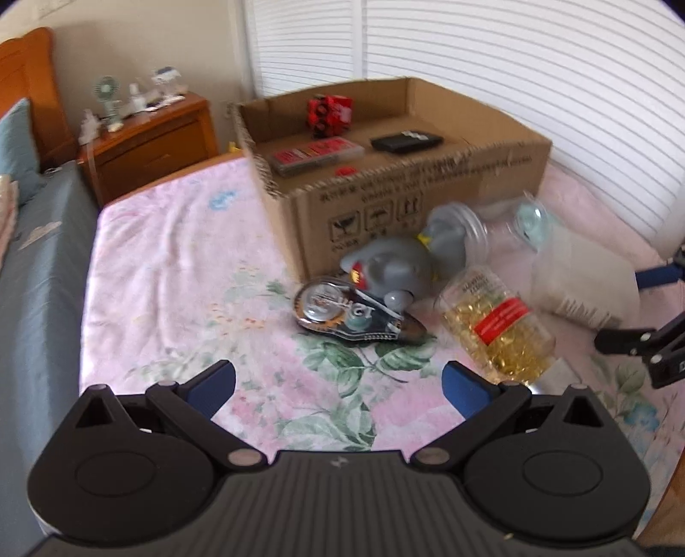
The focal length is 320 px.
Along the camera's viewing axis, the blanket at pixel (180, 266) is 24.5 cm out.
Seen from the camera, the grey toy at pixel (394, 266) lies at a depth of 17.2 cm.
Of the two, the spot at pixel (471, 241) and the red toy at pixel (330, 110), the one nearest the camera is the spot at pixel (471, 241).
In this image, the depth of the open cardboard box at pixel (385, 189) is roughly 18.7 cm.
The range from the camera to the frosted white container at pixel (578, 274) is 16.8 cm.
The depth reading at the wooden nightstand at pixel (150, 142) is 82.7 cm.
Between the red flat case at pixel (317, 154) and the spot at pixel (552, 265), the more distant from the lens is the red flat case at pixel (317, 154).
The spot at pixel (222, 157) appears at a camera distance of 37.6 cm.
